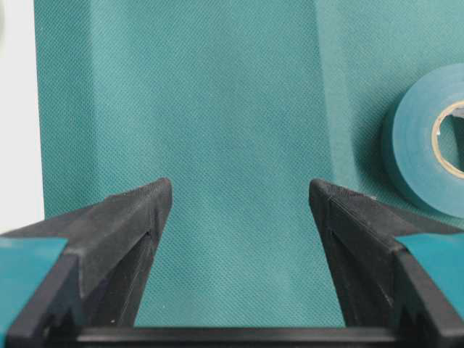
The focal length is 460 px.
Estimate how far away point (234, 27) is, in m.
0.23
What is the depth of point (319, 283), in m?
0.22
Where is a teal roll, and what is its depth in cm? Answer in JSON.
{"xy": [417, 145], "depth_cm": 20.9}
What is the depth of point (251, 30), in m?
0.23
